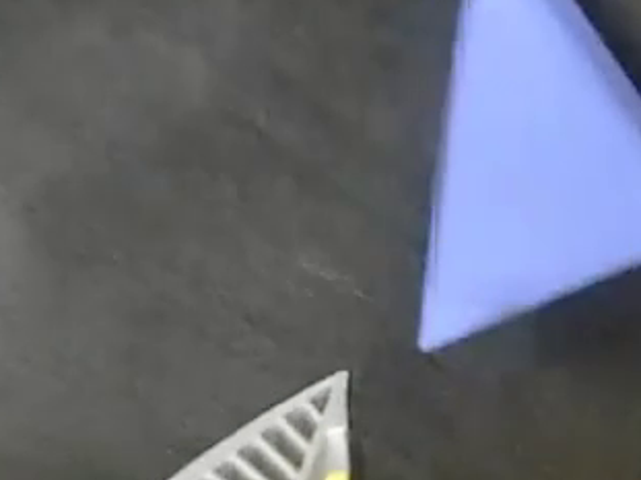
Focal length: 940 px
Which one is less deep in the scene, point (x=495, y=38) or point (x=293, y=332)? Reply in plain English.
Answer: Comparing point (x=495, y=38) with point (x=293, y=332), the nearer to the camera is point (x=495, y=38).
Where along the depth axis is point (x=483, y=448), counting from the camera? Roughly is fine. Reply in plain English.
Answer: Point (x=483, y=448) lies at roughly 158 mm from the camera.
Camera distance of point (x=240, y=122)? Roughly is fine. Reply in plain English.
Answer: The depth of point (x=240, y=122) is 138 mm.
